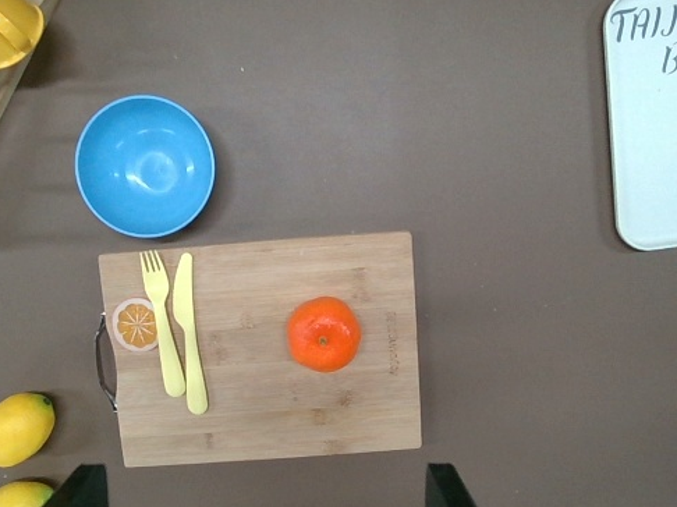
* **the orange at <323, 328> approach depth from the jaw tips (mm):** 348
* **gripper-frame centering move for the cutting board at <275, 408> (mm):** left: 20; down: 122
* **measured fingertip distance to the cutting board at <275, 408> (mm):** 427
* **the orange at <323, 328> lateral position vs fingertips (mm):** right: 30
